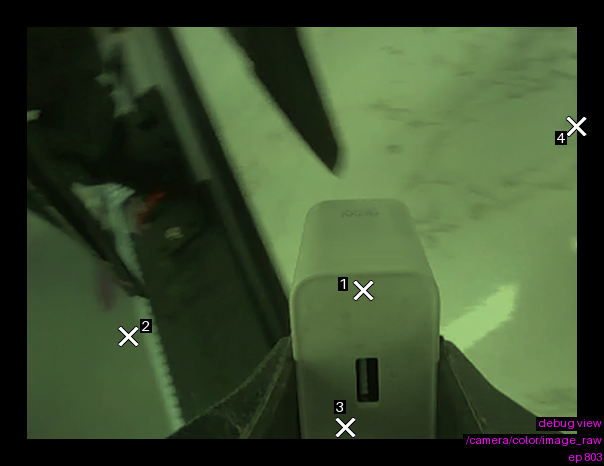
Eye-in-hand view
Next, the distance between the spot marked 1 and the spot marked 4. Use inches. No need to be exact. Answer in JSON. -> {"result_in": 13}
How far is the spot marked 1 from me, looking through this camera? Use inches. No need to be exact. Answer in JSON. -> {"result_in": 5}
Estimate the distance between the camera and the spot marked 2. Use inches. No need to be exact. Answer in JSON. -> {"result_in": 23}
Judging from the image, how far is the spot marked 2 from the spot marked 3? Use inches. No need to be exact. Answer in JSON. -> {"result_in": 20}
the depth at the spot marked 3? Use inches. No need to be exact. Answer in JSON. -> {"result_in": 5}
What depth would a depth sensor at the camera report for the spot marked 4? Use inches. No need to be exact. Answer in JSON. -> {"result_in": 15}
